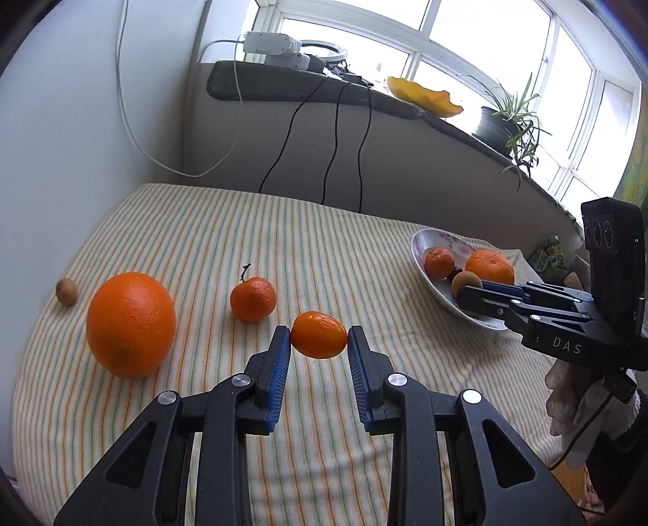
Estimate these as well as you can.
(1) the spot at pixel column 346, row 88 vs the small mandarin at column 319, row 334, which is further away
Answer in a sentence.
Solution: I'd go with the spot at pixel column 346, row 88.
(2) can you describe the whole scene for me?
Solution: a striped cloth covers a wide surface under a curved window, with several round fruits on it and more in a white bowl. two black grippers reach into view, one from the bottom and another from the right. the window ledge holds a yellow dish, a potted plant and some electrical gear with cables hanging down.
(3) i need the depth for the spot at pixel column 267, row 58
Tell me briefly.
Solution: Estimated at 36.3 cm.
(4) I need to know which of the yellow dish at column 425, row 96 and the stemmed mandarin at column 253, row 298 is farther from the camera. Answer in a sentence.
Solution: The yellow dish is the more distant one.
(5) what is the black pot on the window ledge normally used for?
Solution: growing a plant
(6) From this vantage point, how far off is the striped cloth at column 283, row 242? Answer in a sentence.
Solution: The depth is 27.7 cm.
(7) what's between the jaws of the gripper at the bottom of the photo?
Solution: a small oval orange fruit is between the tips of the jaws.
